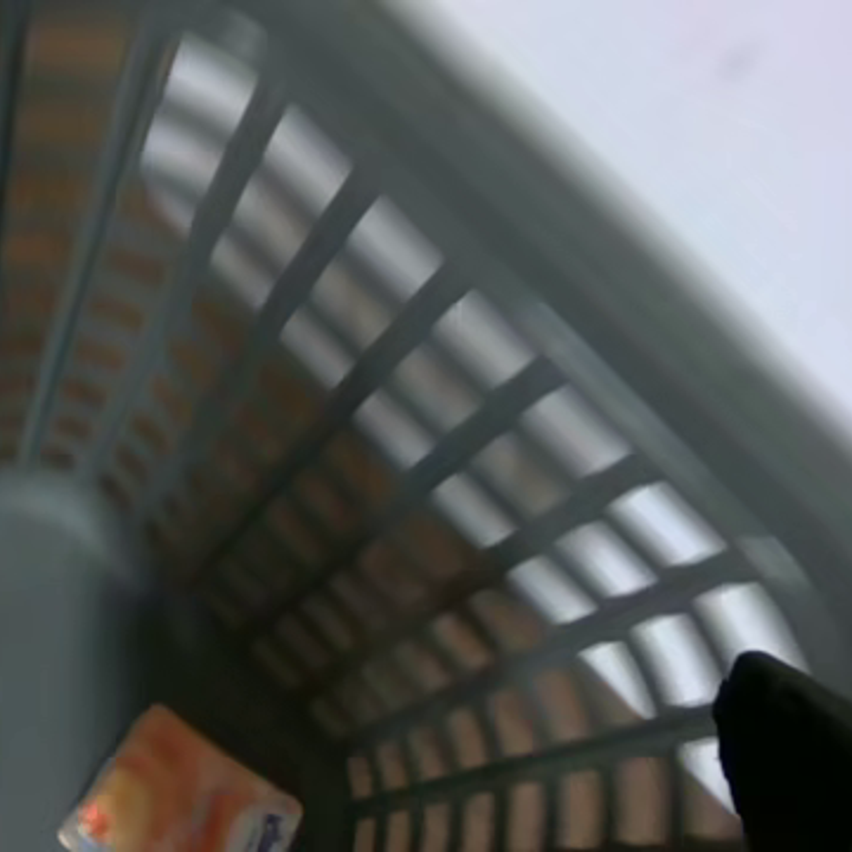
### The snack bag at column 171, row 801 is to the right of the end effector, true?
No

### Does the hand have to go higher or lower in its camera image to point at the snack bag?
Down

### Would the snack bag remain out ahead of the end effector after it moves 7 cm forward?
Yes

